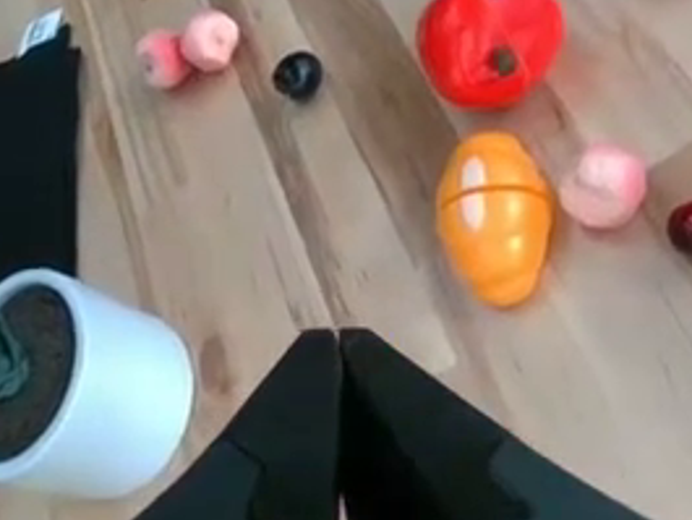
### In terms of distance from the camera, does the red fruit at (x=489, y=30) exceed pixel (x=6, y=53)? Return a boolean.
false

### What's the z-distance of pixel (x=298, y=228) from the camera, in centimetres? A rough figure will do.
about 41 cm

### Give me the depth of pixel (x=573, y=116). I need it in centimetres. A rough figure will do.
about 36 cm

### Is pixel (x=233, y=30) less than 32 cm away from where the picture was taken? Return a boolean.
false

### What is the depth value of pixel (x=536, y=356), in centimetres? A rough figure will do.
about 34 cm

